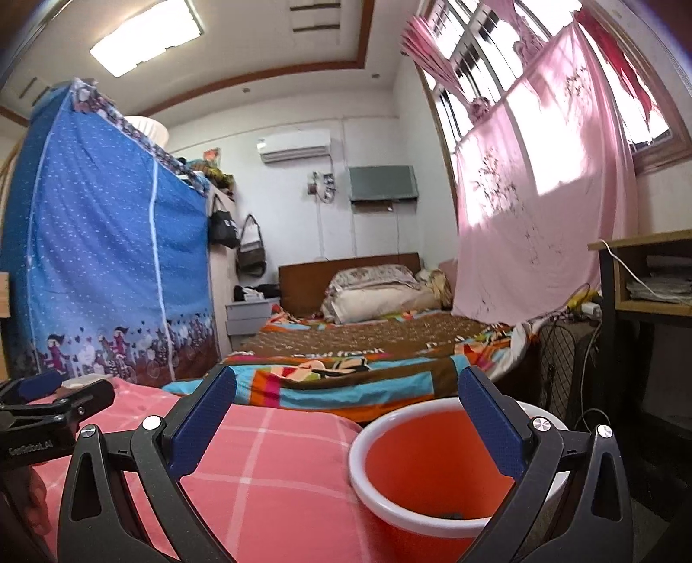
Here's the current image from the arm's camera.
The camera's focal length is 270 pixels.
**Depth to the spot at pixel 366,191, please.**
~2.60 metres

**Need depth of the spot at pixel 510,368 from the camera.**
~0.60 metres

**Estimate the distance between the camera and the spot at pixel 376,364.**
~0.86 metres

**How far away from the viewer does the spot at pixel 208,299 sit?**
~1.77 metres

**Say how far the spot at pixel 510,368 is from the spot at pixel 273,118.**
~3.35 metres

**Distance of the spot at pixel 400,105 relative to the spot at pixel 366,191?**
~1.24 metres

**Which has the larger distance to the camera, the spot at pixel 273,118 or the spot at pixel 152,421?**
The spot at pixel 273,118

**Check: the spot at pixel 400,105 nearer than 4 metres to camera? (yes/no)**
Yes

